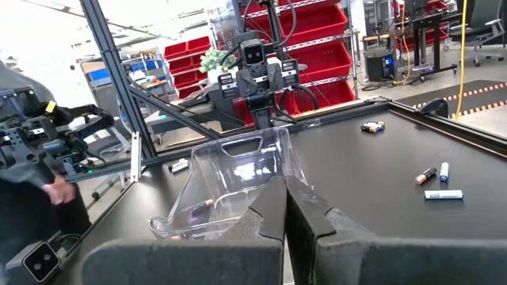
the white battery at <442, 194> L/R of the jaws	right
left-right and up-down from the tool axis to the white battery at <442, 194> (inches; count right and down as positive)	[9.6, 5.1]
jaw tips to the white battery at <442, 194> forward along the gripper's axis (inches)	8.3
